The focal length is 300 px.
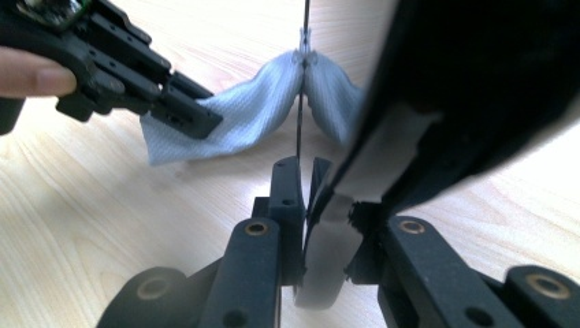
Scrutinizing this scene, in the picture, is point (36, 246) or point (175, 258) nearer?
point (175, 258)

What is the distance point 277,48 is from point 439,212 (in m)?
0.227

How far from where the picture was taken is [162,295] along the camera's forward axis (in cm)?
5.5

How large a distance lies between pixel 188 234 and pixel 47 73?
117 mm

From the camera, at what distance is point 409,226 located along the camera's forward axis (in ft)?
0.243

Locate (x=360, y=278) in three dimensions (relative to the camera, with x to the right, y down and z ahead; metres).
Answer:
(0.020, 0.032, 0.082)

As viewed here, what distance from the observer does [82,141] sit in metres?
0.271

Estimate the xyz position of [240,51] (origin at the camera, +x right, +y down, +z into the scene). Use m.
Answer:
(-0.054, -0.122, 0.321)

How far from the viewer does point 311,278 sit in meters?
0.086

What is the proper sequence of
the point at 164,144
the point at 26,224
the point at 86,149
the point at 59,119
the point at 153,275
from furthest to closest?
the point at 59,119 → the point at 86,149 → the point at 26,224 → the point at 164,144 → the point at 153,275

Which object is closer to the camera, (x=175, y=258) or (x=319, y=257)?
(x=319, y=257)

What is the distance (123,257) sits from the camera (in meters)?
0.195

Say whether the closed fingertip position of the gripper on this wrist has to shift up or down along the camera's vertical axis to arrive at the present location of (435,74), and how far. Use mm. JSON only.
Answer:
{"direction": "up", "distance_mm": 19}

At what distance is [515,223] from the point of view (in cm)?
17.3

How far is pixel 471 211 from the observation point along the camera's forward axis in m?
0.181

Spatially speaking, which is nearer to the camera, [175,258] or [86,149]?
[175,258]

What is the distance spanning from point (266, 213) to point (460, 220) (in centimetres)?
14.4

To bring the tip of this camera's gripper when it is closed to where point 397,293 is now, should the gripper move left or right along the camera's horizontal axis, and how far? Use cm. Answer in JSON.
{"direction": "right", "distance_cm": 1.7}

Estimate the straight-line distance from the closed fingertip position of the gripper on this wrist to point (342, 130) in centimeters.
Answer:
9.5

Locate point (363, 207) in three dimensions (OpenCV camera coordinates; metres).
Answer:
(0.016, 0.010, 0.066)

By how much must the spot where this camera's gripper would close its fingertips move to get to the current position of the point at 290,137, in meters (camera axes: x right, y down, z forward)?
(-0.008, -0.028, 0.125)

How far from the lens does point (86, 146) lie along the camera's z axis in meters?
0.266

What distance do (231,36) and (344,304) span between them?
30.4 centimetres

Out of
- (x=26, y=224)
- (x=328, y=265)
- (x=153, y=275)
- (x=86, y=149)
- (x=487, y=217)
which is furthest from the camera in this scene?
(x=86, y=149)

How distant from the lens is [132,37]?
0.599 feet

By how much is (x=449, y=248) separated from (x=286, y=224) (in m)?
0.038
